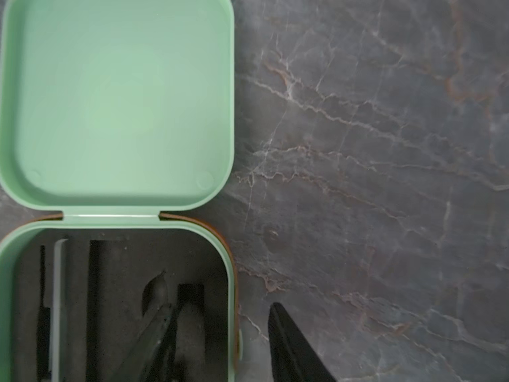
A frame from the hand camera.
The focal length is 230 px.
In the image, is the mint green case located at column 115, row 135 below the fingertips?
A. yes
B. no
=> B
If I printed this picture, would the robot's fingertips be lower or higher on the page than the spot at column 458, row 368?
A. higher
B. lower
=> A
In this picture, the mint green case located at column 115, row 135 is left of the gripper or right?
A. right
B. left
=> B
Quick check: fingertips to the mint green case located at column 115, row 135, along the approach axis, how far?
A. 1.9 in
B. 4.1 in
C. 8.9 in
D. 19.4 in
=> A
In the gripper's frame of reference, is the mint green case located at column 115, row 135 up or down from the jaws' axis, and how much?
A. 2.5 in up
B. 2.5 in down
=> A
